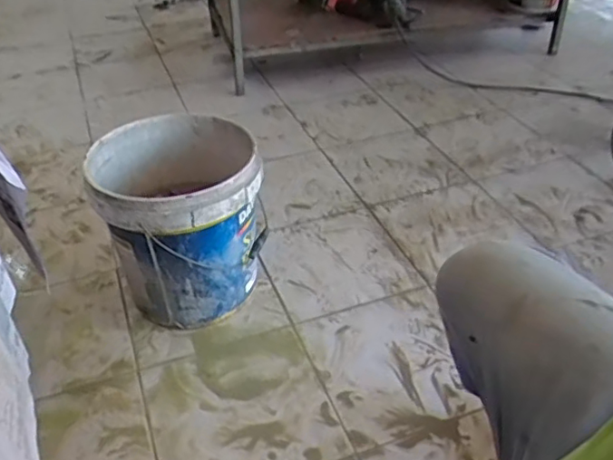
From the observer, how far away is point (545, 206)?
1.58m

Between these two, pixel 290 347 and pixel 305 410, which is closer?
pixel 305 410

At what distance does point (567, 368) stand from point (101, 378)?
83.8 centimetres

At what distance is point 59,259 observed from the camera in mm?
1414

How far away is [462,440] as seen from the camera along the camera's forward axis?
996 mm

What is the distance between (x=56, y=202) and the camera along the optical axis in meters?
1.64

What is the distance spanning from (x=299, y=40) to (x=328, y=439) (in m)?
1.70

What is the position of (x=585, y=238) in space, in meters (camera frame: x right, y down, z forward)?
(0.671, 0.021, 1.455)

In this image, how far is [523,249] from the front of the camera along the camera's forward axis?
0.66 metres

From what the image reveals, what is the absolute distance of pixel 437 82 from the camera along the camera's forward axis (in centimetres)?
230.5

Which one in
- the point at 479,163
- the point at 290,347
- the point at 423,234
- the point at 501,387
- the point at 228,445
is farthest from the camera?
the point at 479,163

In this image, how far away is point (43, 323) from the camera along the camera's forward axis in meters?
1.23

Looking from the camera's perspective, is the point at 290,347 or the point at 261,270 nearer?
the point at 290,347

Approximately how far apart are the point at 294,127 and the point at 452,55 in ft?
3.03

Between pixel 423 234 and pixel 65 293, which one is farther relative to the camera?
pixel 423 234

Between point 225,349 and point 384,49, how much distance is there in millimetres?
1676

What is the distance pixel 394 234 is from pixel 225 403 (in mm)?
601

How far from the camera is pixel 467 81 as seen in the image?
2272 millimetres

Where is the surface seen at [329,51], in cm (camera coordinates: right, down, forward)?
(8.8, -68.4, 231.0)

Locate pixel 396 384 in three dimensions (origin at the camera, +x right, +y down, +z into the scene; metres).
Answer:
(0.162, 0.277, 1.083)

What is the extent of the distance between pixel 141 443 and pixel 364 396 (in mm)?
383

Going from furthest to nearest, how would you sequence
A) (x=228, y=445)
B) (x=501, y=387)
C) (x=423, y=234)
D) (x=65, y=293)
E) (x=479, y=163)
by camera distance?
(x=479, y=163) > (x=423, y=234) > (x=65, y=293) > (x=228, y=445) > (x=501, y=387)

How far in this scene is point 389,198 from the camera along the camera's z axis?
158.1 cm
